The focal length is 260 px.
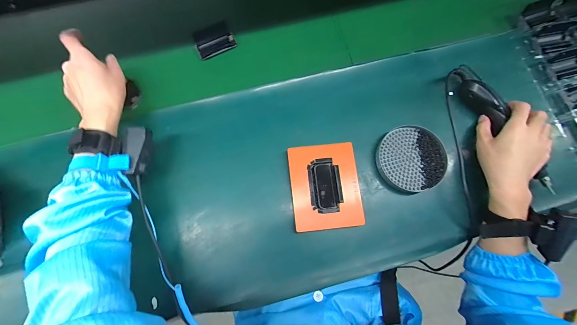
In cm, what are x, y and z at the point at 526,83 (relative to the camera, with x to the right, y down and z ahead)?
(44.0, -14.7, 47.4)

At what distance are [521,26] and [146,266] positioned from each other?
78.6cm

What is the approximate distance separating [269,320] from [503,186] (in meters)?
0.46

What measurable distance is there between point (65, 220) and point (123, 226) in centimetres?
6.2

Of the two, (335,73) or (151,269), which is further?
(335,73)

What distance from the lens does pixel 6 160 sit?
0.41 meters

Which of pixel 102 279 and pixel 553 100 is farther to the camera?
pixel 553 100

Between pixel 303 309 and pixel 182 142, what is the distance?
0.39m

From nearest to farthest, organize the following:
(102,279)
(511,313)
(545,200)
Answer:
1. (102,279)
2. (511,313)
3. (545,200)

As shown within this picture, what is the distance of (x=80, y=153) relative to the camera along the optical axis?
341 mm

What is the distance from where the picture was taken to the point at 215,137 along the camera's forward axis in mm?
452

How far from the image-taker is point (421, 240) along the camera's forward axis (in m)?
0.41

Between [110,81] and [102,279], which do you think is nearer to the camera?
[102,279]

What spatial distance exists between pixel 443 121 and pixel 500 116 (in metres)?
0.09

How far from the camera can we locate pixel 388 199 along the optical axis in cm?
42.1

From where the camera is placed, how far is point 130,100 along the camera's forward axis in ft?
1.51

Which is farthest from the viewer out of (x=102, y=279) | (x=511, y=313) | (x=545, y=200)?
(x=545, y=200)

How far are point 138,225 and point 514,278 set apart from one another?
22.04 inches

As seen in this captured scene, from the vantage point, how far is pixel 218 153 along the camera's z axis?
1.481 ft

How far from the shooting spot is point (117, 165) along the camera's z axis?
340 millimetres

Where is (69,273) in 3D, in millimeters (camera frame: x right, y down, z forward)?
(-227, 114, 265)

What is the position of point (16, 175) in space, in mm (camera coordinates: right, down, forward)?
(-438, 21, 413)

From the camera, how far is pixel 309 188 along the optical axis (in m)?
0.41
